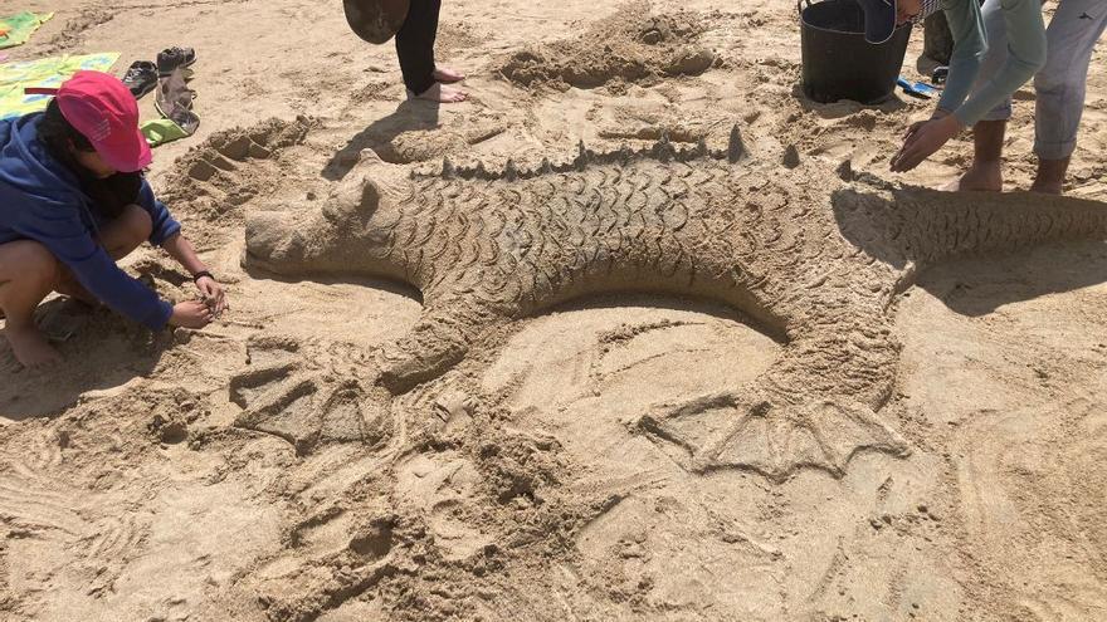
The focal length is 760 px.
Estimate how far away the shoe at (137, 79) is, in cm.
566.4
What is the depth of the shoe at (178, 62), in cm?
591.4
